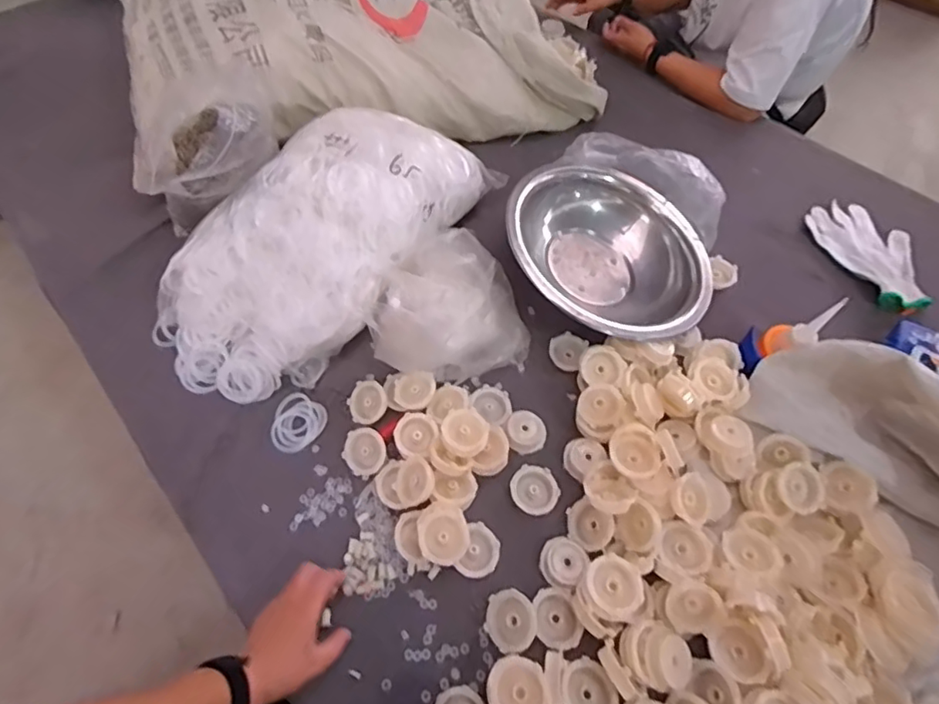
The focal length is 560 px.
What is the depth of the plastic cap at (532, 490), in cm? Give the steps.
Edge pixels: (535, 465), (535, 516)
Physical size ≈ 6.1 cm
Apparent size = 516 - 465 = 51 px
Distance from the camera = focal length * physical size / apparent size = 560 * 6.1 / 51 = 67.0 cm
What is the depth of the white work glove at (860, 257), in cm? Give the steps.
Edge pixels: (816, 206), (924, 308)
Physical size ≈ 23.2 cm
Apparent size = sqrt((924 - 816)^2 + (308 - 206)^2) = 149 px
Distance from the camera = focal length * physical size / apparent size = 560 * 23.2 / 149 = 87.2 cm
